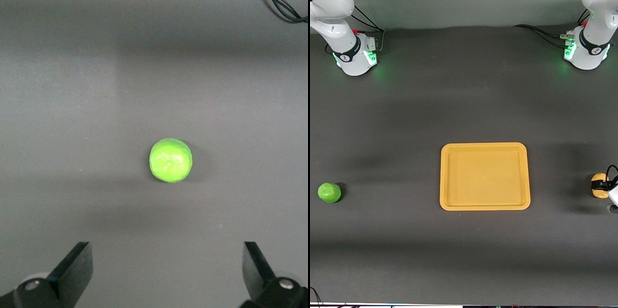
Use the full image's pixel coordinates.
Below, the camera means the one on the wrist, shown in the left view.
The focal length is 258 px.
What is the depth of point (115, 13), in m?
0.44
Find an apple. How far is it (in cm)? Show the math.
Pixel: (171, 161)
Edge pixels: (170, 138), (170, 182)
Size in the image = 182 - 138 = 44 px
Physical size: about 7.3 cm
Distance from the camera = focal length * physical size / size in the image = 258 * 7.3 / 44 = 42.8 cm
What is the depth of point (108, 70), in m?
0.45
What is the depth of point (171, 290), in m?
0.52
